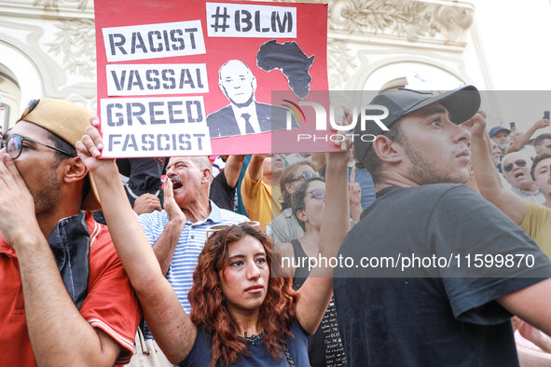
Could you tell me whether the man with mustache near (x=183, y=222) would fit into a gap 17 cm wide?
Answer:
no
